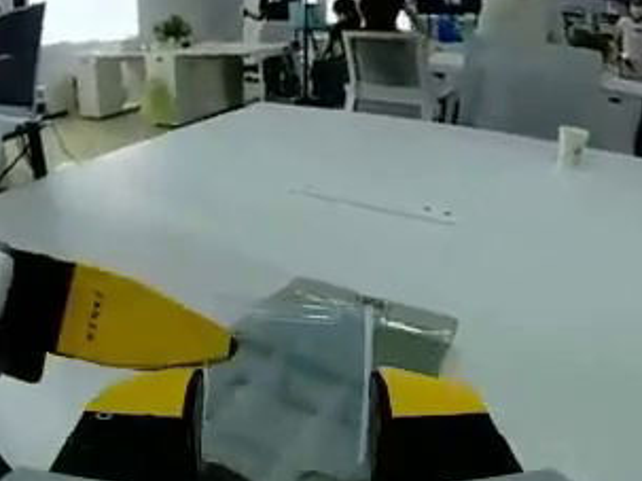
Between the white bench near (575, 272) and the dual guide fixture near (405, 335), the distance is 0.28 m.
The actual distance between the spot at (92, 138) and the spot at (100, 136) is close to 0.09 m.
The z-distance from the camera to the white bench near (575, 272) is 0.50 m.
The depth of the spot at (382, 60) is 2.24 m.
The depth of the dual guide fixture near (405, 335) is 0.39 m.
